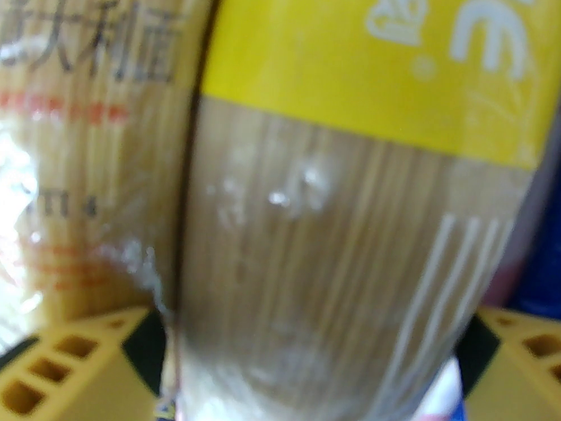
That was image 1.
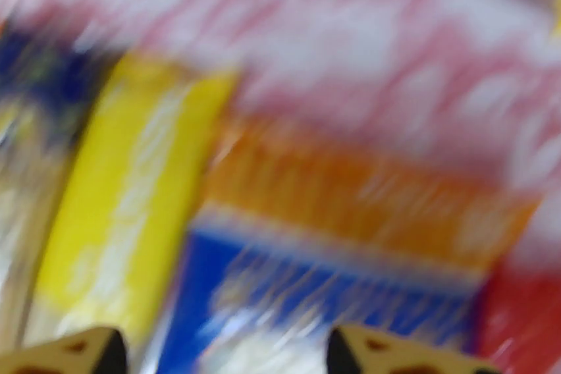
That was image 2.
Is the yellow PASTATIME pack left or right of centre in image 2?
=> left
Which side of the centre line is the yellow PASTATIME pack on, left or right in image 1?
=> right
